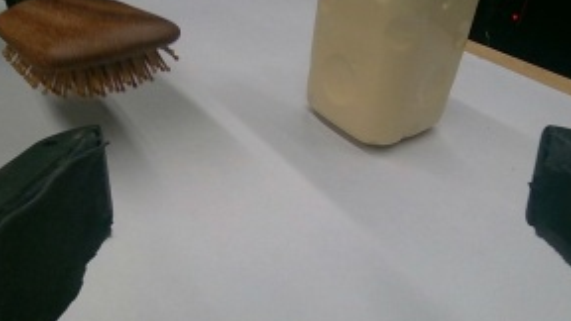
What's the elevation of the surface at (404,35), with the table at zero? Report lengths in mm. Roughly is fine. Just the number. 85
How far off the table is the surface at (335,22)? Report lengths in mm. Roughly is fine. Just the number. 79
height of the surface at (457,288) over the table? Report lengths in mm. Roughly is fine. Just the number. 0
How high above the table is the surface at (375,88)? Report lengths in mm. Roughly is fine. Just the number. 49
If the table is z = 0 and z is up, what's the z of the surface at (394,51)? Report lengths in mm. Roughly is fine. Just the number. 74
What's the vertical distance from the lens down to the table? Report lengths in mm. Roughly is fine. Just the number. 166
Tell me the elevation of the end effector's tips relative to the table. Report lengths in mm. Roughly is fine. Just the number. 104
